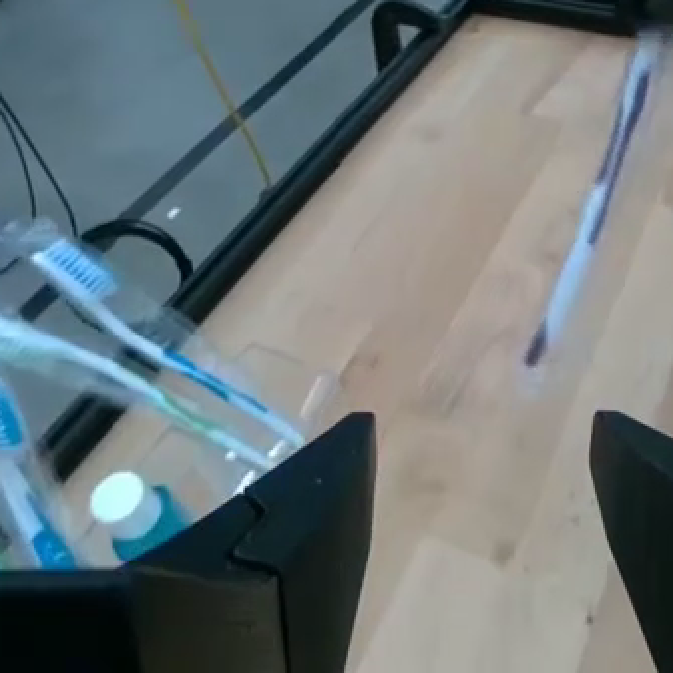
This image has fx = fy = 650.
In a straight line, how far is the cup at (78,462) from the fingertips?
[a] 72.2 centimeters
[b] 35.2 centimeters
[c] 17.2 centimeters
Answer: b
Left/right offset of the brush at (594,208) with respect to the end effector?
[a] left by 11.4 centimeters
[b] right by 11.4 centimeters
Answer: b
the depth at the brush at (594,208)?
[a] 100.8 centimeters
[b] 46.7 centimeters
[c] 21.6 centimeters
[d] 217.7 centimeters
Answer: b
